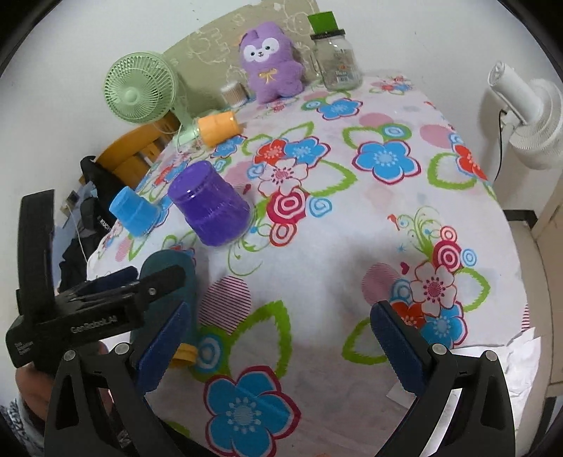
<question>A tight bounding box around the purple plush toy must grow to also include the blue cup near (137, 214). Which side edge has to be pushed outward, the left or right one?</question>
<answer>left</answer>
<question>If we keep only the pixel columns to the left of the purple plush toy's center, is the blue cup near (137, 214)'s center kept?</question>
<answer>yes</answer>
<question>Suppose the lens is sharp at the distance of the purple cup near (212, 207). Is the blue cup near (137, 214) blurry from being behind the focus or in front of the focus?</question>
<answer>behind the focus</answer>
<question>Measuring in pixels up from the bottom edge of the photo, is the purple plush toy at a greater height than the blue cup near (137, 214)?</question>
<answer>yes</answer>
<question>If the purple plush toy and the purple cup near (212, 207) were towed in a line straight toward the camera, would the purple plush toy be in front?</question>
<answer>no</answer>
